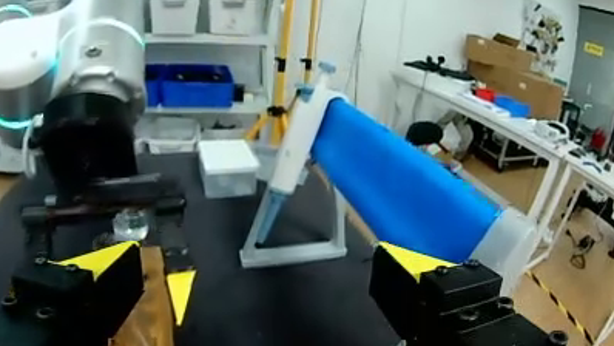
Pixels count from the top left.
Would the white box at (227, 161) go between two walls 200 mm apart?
yes
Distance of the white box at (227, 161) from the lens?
roughly 0.629 m
